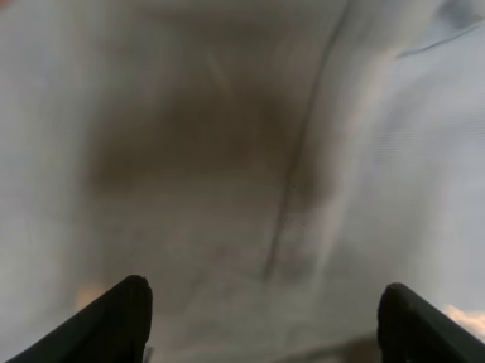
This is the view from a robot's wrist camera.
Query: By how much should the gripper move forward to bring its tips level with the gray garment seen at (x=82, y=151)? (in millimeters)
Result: 46 millimeters
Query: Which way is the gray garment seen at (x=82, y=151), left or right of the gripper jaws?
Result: Left
